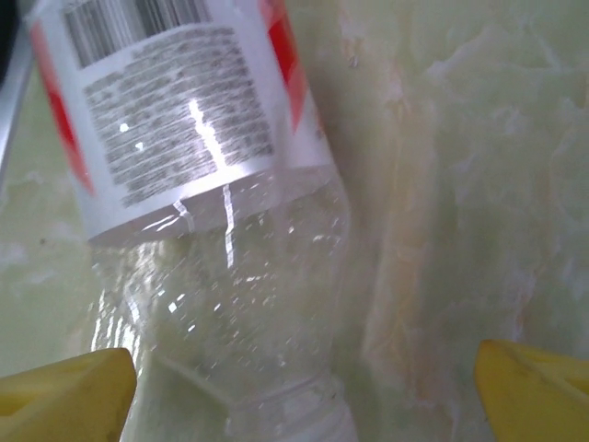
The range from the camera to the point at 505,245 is 13.2 cm.
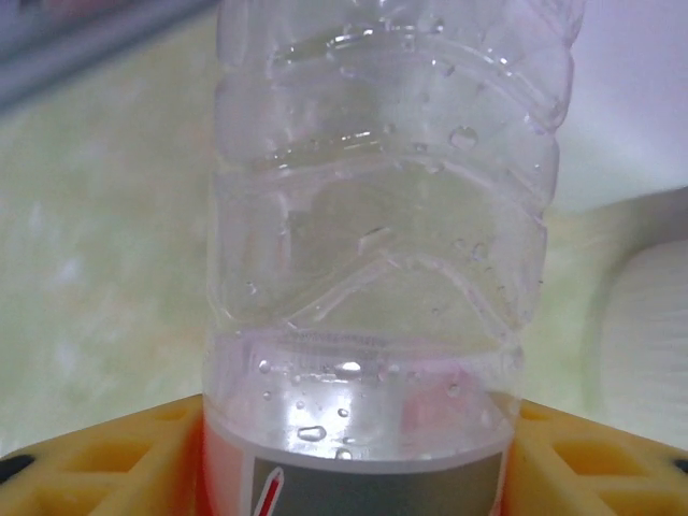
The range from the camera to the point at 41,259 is 20.1 cm.
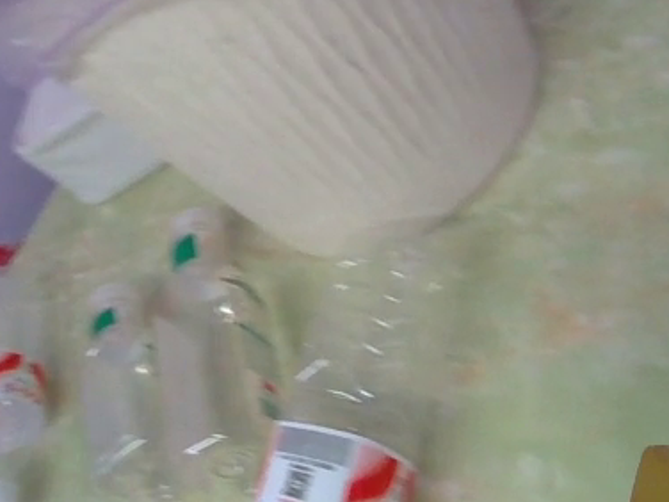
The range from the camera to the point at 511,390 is 33.8 cm.
